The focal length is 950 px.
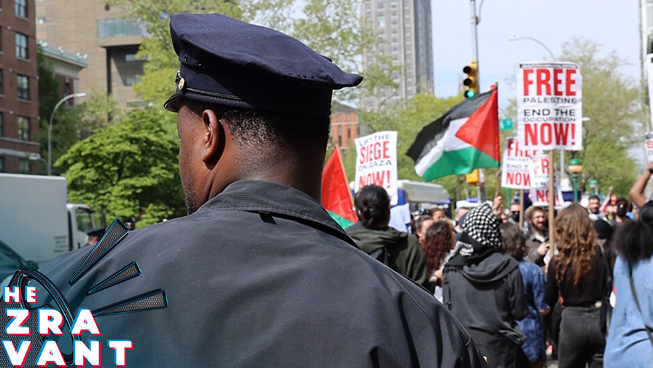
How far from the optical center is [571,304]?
7511 millimetres

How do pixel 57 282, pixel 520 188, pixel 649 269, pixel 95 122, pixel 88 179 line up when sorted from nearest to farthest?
pixel 57 282
pixel 649 269
pixel 520 188
pixel 88 179
pixel 95 122

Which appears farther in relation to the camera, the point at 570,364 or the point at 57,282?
the point at 570,364

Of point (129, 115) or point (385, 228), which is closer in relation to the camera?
point (385, 228)

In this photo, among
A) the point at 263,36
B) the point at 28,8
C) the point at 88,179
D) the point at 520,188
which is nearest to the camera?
the point at 263,36

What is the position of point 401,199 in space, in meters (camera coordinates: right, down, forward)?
(1.54, 0.32, 19.48)

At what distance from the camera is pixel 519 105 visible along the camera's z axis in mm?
11771

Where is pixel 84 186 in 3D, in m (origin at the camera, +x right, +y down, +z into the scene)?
(-11.20, 0.13, 44.74)

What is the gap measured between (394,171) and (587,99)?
4816 centimetres

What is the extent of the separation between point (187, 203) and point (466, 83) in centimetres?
1850

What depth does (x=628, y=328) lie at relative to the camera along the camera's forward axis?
541 centimetres

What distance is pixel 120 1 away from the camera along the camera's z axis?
43.6 meters

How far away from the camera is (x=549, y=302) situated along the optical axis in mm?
7541

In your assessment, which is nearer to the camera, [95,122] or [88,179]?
[88,179]

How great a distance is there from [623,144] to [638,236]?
57352 millimetres

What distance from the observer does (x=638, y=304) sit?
534 centimetres

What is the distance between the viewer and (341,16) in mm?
43331

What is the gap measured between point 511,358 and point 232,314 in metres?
5.54

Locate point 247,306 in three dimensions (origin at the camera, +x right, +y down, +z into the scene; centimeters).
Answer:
(-11, 18, 139)

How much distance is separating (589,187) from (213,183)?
204 feet

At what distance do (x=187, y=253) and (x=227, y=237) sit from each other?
7 cm

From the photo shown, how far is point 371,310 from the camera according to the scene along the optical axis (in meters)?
1.42

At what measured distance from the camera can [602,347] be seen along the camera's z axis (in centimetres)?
746
